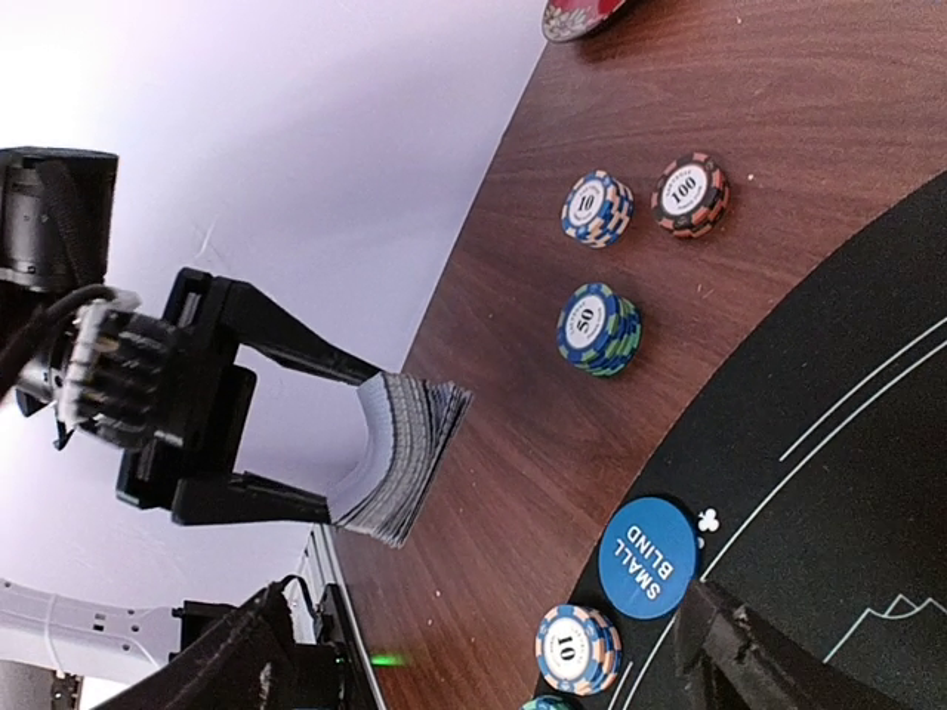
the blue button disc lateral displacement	Right by 6 cm.
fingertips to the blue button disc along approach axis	7 cm.
